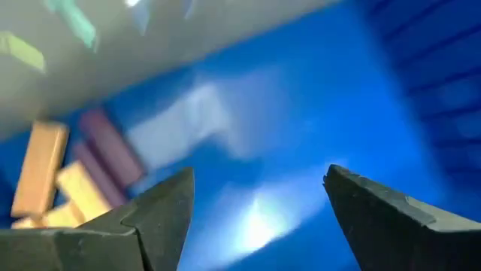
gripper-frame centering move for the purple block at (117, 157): 0.123 metres left; 0.040 metres down.
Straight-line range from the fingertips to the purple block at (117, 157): 0.165 metres.
